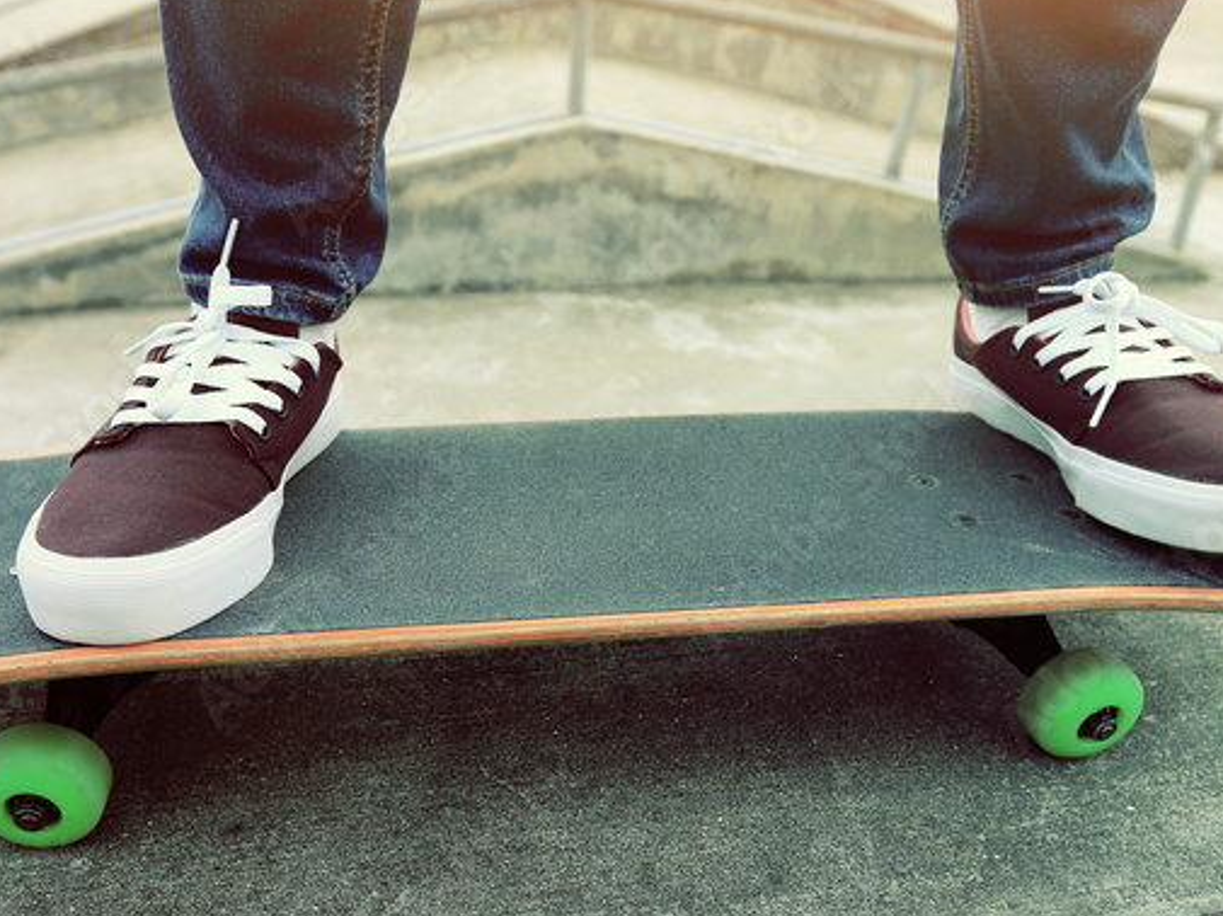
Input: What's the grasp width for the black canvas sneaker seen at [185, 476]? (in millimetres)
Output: 81 mm
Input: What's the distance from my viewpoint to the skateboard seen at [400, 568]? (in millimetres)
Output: 554 mm
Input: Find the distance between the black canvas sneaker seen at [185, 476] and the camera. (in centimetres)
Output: 52.5 cm
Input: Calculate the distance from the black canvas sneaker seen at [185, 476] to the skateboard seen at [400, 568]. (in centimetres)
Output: 9.4 cm
